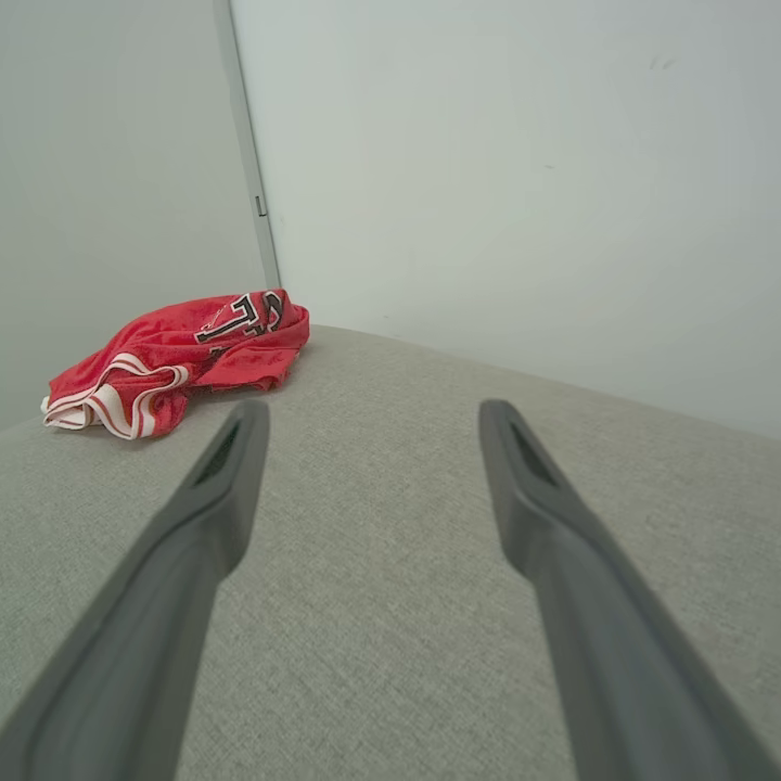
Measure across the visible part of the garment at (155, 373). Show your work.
Real size ≈ 25.5 cm
Opposite edges: (44, 421), (305, 309)
Size in pixels = sqrt((305 - 44)^2 + (421 - 309)^2) = 284 px
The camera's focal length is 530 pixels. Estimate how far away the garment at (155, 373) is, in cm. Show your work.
Distance = focal length * real size / size in pixels = 530 * 25.5 / 284 = 47.6 cm
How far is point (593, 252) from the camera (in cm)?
57.5
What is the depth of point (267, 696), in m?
0.22
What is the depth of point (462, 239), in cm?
68.8
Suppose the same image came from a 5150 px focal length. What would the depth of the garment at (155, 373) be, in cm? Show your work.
Distance = focal length * real size / size in pixels = 5150 * 25.5 / 284 = 462.4 cm
